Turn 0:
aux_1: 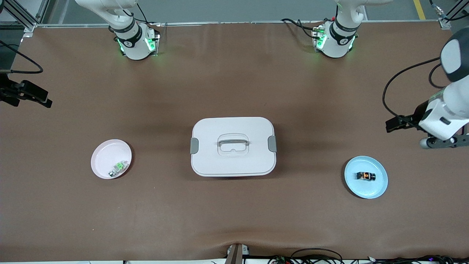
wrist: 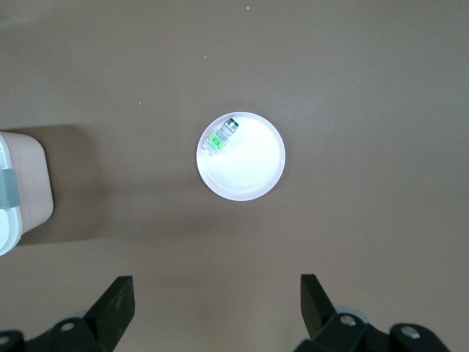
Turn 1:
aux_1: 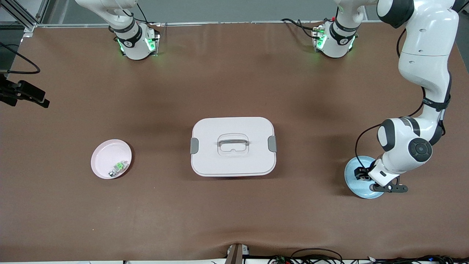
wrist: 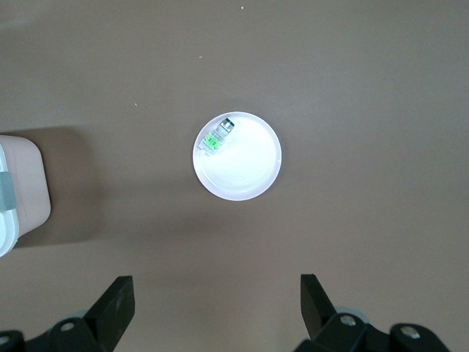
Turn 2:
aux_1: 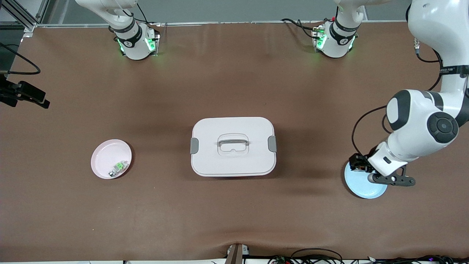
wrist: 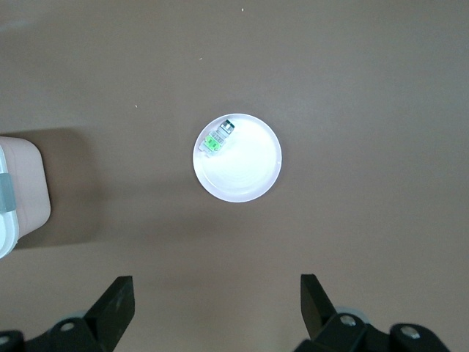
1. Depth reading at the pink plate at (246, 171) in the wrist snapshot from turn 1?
roughly 60.4 centimeters
